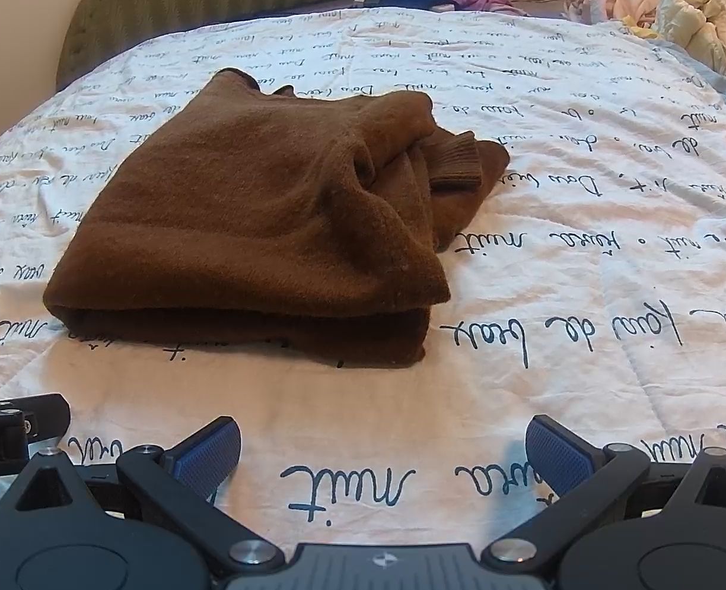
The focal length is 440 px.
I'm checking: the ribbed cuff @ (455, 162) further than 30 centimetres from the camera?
No.

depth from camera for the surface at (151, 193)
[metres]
0.216 metres.

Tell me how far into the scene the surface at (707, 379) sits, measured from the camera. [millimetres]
154 millimetres.

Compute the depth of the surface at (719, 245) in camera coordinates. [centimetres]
21.6 centimetres.

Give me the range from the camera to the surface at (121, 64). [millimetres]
601 millimetres.

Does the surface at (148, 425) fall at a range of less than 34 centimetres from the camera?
Yes.

